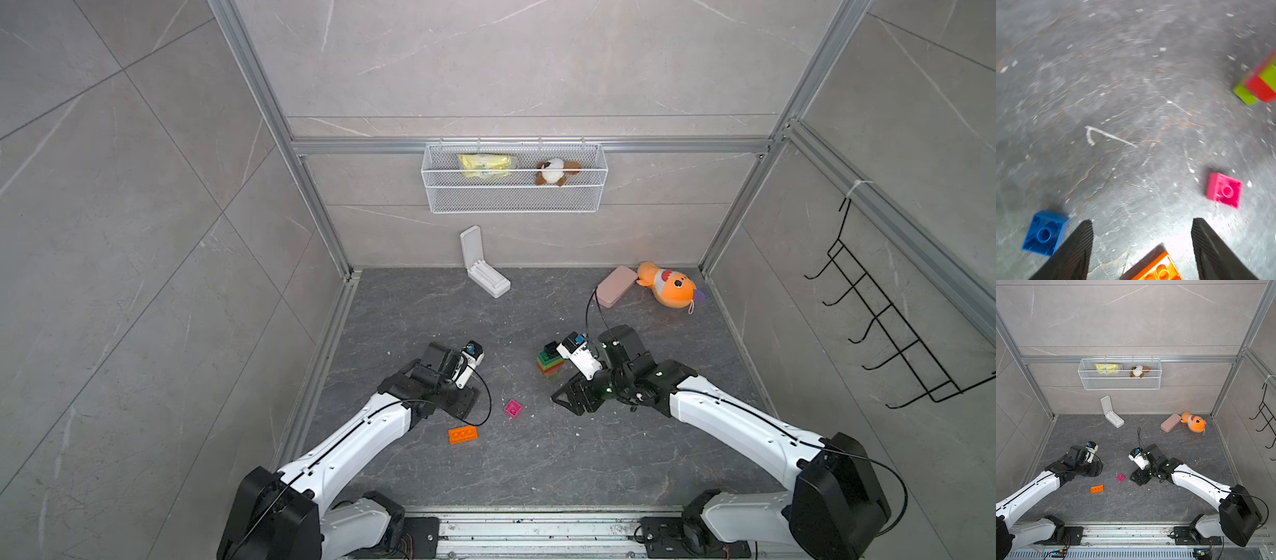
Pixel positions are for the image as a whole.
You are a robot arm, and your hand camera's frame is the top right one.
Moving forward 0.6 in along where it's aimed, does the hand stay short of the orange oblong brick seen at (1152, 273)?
yes
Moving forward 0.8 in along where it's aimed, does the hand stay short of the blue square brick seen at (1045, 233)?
yes
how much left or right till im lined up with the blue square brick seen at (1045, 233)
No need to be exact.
left 0.10 m
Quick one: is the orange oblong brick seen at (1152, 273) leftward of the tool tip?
no
